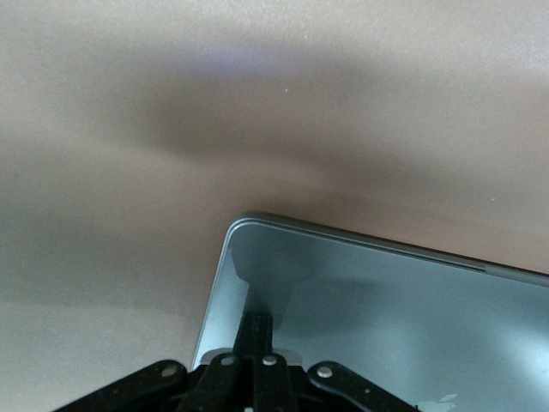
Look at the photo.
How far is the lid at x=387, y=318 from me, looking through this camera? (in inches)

About 6.8 in.

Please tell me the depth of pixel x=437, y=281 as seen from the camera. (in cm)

Around 16.3 cm.

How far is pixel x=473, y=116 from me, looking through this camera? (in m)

The depth is 0.127 m.

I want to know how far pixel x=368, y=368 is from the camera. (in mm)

Approximately 192 mm.

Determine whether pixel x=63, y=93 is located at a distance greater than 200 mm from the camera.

no

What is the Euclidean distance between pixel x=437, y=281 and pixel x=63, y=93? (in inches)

Around 6.9 in.

